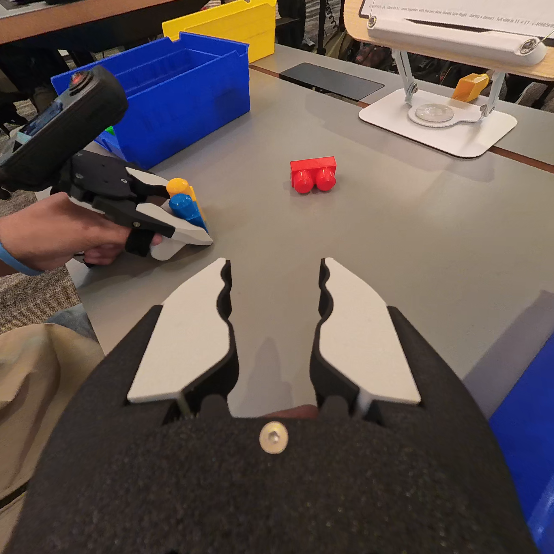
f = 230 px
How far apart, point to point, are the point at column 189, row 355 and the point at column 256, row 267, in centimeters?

~21.2 centimeters

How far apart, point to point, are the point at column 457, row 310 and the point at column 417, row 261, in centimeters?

~6.4 centimeters

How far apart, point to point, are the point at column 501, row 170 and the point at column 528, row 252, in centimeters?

~15.4 centimeters

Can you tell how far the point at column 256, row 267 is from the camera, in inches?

~11.0 inches

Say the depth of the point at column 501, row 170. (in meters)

~0.337 meters

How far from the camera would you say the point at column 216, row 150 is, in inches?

~16.9 inches

